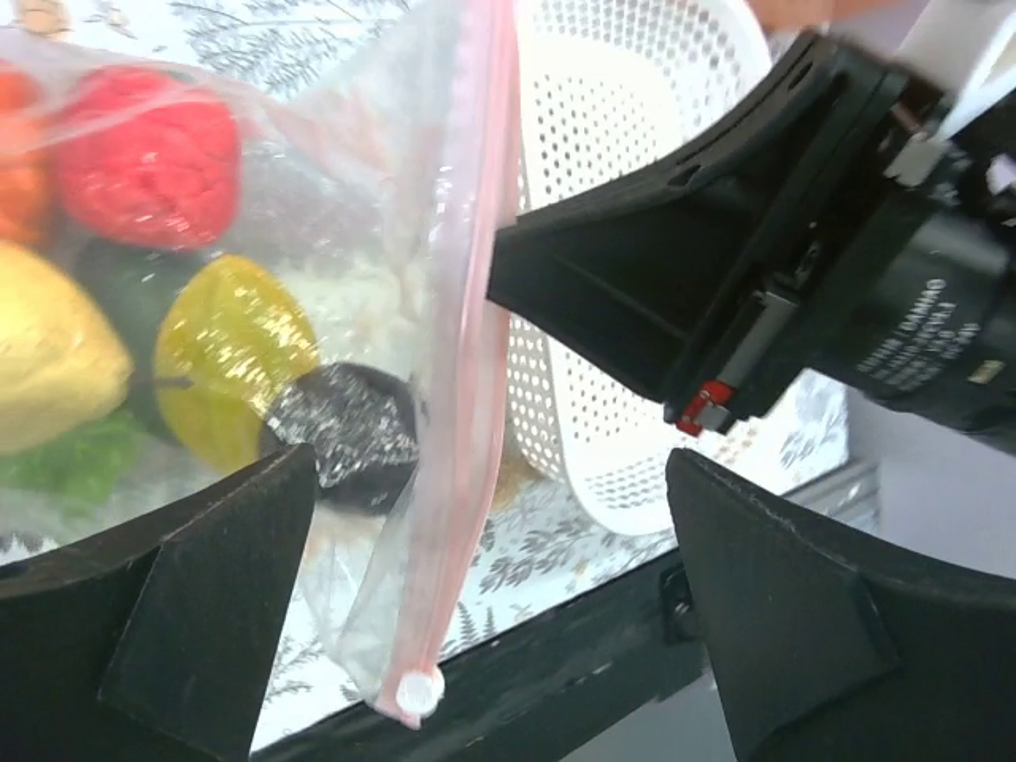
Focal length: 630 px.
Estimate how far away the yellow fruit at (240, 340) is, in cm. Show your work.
Actual span ~ 7.5 cm
Edge pixels: (178, 439), (278, 282)
Span in pixels = sqrt((278 - 178)**2 + (439 - 282)**2) = 186 px
Depth = focal length * actual span / span in pixels = 630 * 7.5 / 186 = 25.4 cm
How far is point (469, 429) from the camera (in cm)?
17.8
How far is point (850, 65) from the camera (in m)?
0.130
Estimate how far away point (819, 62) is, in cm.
13.5
